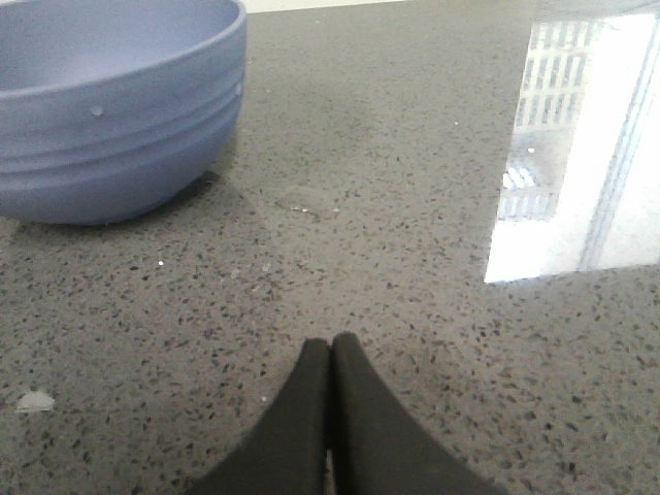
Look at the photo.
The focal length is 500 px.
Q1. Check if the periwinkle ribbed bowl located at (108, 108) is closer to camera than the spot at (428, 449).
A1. no

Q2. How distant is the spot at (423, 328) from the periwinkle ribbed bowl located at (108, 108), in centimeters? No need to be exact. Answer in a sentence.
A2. Measured in 3D, the distance from the periwinkle ribbed bowl located at (108, 108) to the spot at (423, 328) is 12 centimeters.

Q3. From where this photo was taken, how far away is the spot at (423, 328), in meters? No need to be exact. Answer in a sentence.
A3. Measured from the camera, the spot at (423, 328) is 0.17 meters away.

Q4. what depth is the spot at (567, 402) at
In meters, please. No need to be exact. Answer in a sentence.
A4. The spot at (567, 402) sits 0.14 meters from the camera.

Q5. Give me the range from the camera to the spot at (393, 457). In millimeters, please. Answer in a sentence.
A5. The camera is separated from the spot at (393, 457) by 69 millimeters.

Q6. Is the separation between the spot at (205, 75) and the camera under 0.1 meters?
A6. no

